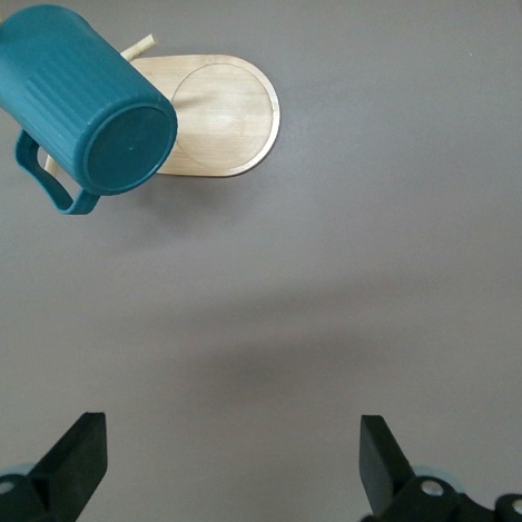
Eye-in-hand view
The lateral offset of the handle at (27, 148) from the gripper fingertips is 0.16 meters left.
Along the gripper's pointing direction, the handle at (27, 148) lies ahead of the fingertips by 0.15 meters.
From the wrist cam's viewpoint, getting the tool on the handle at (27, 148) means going up.
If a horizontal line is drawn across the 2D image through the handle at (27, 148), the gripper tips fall below it.
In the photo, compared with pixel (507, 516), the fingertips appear higher.
